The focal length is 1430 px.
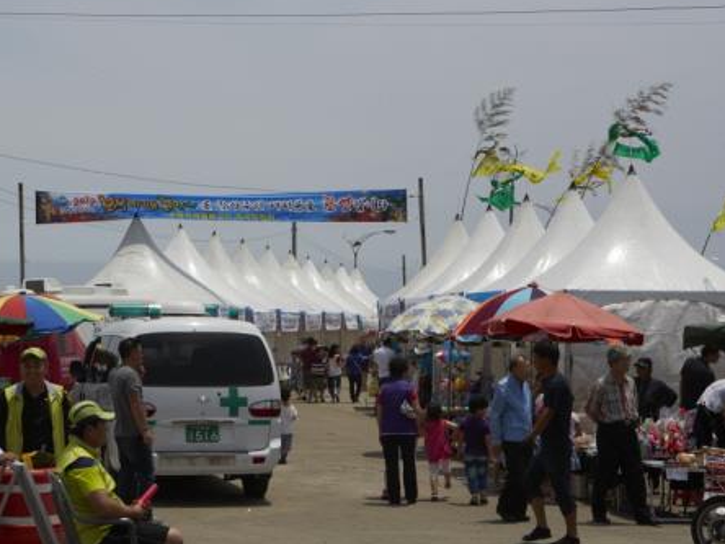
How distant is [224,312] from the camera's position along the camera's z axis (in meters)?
36.5

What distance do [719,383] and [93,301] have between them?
13469 mm

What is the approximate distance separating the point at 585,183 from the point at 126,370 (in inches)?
901

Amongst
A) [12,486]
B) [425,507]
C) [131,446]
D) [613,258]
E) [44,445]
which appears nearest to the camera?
[12,486]

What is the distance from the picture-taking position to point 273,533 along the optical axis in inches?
527

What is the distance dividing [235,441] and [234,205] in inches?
1485

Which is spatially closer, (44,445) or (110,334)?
(44,445)

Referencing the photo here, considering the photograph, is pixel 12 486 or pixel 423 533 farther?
pixel 423 533

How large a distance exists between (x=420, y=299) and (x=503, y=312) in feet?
40.9

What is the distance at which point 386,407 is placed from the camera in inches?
638

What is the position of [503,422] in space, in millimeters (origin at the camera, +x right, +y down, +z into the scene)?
(1439, 1532, 14626)

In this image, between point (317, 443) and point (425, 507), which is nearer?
point (425, 507)

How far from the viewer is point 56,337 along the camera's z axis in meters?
23.6

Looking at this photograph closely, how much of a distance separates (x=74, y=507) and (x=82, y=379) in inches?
368

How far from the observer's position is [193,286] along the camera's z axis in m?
39.9

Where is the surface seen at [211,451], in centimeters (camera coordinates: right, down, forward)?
(-164, 196, 1552)

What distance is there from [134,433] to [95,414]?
4995mm

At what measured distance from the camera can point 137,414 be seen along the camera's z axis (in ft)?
43.7

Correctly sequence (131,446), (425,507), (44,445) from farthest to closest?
(425,507)
(131,446)
(44,445)

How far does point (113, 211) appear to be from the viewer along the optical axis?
51334mm

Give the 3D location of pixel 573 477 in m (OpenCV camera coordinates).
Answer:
(2.51, 2.44, 17.05)

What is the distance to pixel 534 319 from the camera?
1789 cm

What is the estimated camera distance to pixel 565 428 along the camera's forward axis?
12937 millimetres
